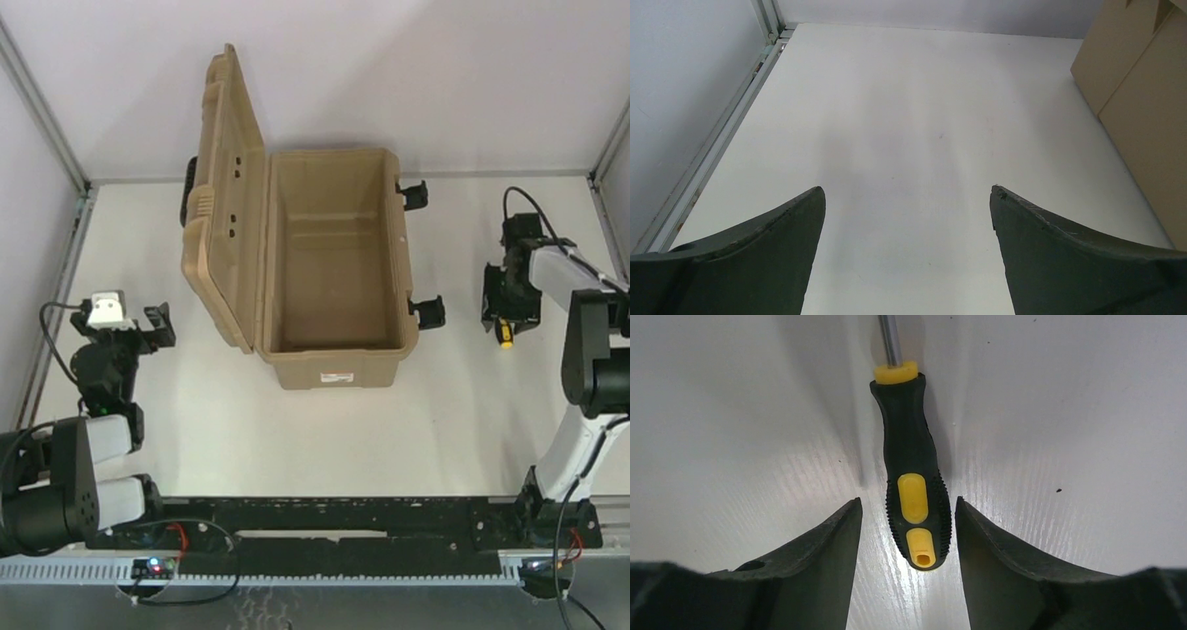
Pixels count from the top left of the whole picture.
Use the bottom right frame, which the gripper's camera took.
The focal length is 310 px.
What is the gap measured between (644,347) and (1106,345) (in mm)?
181

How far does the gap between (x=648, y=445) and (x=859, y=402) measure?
0.10m

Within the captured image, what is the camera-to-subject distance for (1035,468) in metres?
0.15

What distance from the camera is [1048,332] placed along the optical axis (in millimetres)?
115

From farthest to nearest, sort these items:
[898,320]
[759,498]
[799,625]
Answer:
[759,498] → [898,320] → [799,625]

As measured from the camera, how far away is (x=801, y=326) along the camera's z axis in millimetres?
114

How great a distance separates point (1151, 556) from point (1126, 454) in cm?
9.2

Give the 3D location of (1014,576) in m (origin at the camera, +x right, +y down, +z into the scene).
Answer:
(0.023, 0.022, 0.064)

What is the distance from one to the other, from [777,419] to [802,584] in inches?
3.52

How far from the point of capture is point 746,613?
52mm

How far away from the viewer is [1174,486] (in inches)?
6.29

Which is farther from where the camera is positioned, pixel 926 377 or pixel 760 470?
pixel 760 470

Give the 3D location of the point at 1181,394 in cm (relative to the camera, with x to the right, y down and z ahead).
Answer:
(11.9, -3.4, 13.0)

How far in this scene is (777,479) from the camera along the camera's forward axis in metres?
0.15

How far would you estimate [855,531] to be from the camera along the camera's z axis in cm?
13.2

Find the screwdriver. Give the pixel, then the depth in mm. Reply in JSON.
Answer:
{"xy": [909, 455], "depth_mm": 123}

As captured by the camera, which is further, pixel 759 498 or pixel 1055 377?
pixel 759 498

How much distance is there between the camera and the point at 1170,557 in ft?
0.64
